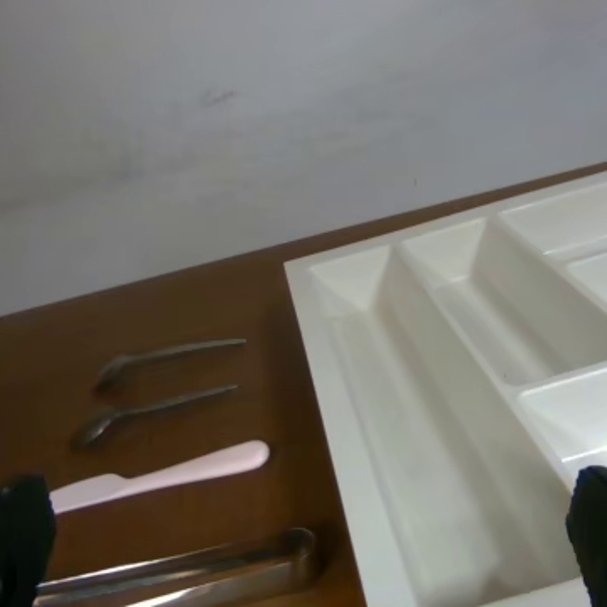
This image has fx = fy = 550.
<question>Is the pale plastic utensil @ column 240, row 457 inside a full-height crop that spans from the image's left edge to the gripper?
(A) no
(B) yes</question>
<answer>(B)</answer>
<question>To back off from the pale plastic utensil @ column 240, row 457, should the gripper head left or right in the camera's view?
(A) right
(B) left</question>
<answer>(A)</answer>
